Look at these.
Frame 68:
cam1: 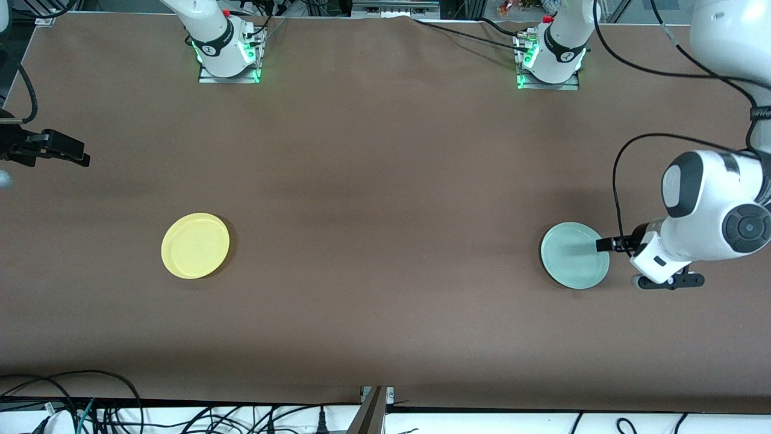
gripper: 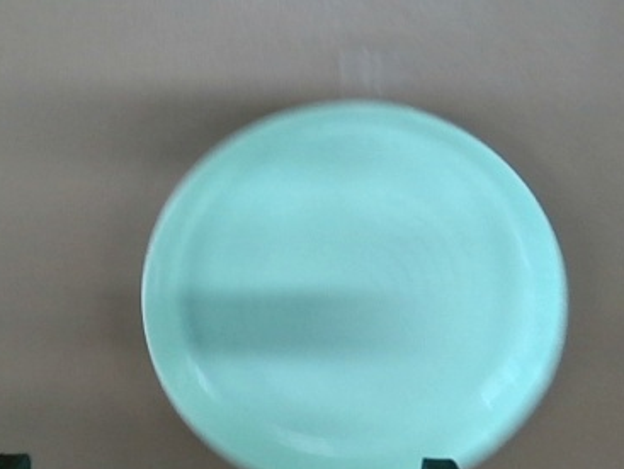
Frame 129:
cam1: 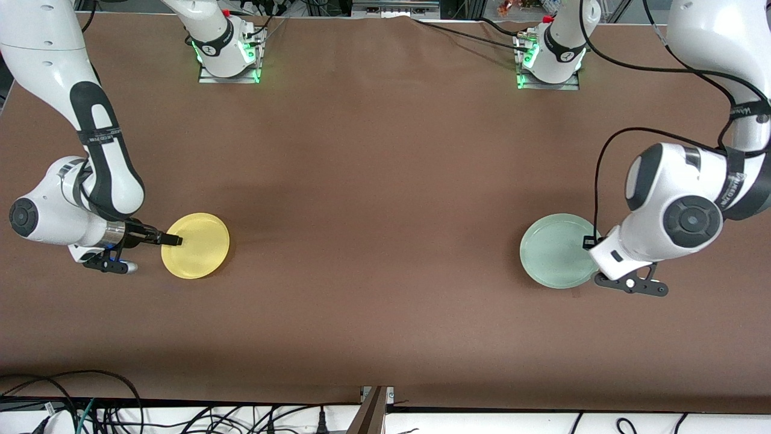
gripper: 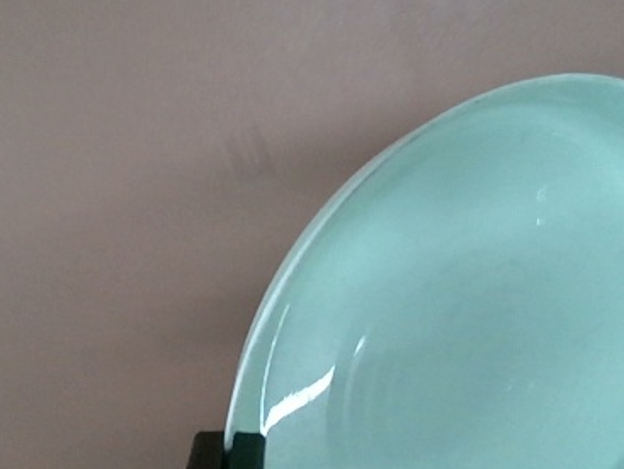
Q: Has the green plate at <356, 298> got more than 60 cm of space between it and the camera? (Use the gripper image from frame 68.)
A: No.
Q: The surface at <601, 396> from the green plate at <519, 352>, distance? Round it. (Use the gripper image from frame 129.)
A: 4 cm.
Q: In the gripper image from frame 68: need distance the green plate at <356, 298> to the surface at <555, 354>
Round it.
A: 9 cm.
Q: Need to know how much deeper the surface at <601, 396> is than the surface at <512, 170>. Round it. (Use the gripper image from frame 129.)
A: 4 cm.
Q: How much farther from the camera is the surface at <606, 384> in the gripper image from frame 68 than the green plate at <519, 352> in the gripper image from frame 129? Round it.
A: 15 cm.
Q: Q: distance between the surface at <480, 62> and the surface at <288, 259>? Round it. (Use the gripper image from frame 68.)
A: 12 cm.
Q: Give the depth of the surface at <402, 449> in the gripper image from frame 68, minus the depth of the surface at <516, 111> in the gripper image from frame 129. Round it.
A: 18 cm.
